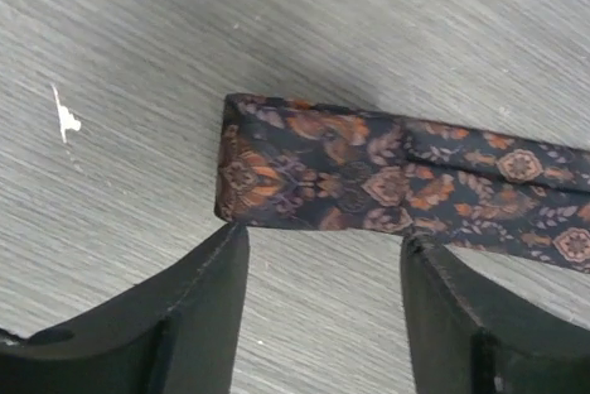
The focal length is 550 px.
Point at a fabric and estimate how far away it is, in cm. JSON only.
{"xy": [328, 168], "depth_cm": 19.6}
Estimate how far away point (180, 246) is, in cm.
24.0
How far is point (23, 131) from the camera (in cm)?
22.1
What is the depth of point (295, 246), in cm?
24.6
